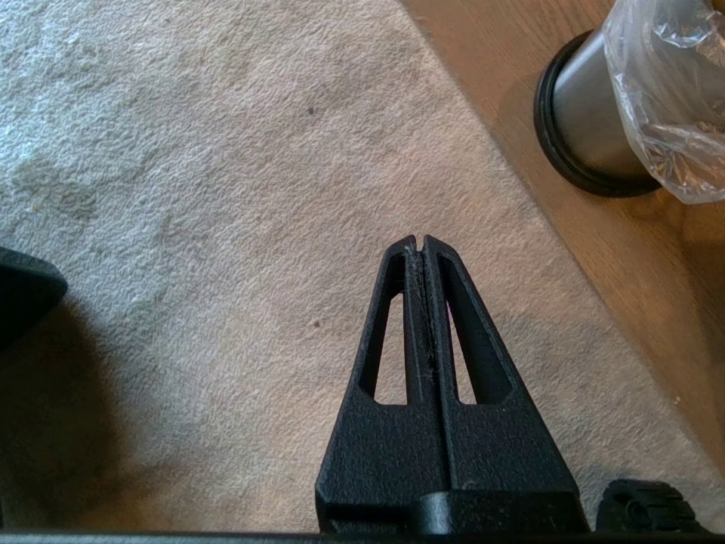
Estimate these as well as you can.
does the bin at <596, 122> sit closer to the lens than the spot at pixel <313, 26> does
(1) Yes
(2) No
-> 1
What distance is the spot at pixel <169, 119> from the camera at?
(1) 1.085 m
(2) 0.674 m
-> 2
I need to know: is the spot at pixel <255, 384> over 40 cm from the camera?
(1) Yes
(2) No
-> 1
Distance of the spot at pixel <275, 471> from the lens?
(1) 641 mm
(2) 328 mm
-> 1
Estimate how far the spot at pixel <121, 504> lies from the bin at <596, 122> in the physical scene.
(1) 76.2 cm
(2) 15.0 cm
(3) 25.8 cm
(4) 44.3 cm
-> 1
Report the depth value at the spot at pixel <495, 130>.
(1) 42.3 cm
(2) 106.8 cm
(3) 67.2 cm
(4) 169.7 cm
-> 3
